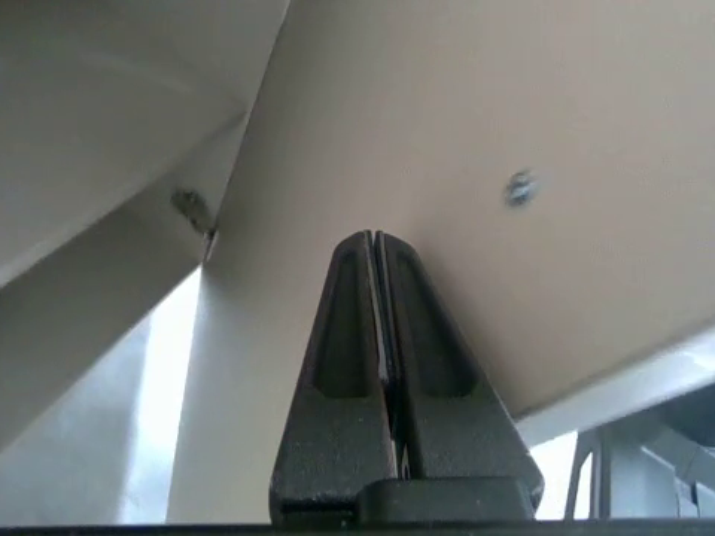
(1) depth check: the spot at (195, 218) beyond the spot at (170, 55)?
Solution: yep
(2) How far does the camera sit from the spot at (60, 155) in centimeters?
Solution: I'd estimate 32.7 centimeters.
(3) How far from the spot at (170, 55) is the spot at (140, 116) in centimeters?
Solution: That's roughly 8.7 centimeters.
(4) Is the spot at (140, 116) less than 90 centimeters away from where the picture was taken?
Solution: yep
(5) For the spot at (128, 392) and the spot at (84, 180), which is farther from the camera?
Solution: My answer is the spot at (128, 392).
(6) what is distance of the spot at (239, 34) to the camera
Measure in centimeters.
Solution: Somewhere near 40.4 centimeters.
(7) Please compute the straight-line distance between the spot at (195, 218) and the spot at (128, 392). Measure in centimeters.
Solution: I get 27.5 centimeters.
